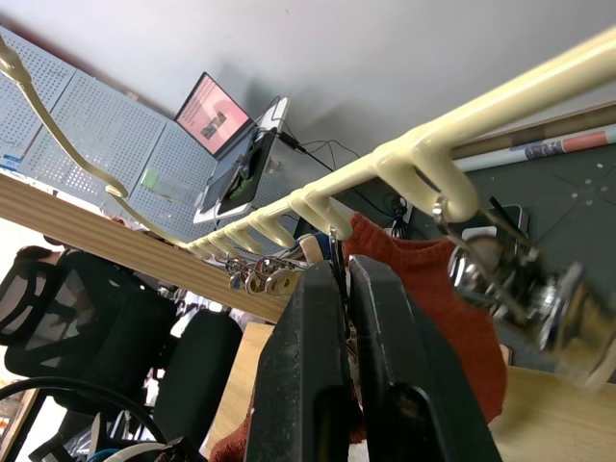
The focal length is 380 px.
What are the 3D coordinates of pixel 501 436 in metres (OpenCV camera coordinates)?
(0.150, 0.160, 0.288)

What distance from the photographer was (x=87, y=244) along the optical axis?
0.47 metres

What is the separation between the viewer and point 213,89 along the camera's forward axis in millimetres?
1305

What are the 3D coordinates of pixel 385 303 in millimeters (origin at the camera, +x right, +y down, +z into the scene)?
(15, 15, 74)

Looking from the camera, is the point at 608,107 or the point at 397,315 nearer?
the point at 397,315

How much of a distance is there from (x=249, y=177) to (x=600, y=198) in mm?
953

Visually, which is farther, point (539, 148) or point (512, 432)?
point (539, 148)

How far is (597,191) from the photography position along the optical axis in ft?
3.14

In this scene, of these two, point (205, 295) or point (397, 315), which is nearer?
point (397, 315)

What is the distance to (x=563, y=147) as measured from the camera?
103.1 centimetres

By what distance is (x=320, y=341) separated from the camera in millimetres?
66

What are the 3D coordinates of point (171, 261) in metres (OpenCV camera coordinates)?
(-0.185, 0.043, 0.509)

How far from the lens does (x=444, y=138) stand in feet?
0.27

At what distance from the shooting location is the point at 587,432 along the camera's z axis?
0.25m

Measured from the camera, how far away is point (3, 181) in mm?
413

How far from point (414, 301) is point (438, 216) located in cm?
3.1

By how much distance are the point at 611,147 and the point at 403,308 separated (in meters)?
1.21

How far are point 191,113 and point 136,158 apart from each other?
39.3 centimetres

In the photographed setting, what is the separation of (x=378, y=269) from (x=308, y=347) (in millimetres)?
30

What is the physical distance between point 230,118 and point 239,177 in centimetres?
27.6

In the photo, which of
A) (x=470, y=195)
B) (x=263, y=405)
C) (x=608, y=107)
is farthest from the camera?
(x=608, y=107)

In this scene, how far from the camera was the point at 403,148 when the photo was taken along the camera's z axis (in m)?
0.09

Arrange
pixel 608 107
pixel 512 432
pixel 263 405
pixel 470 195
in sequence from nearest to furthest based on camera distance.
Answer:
pixel 263 405, pixel 470 195, pixel 512 432, pixel 608 107
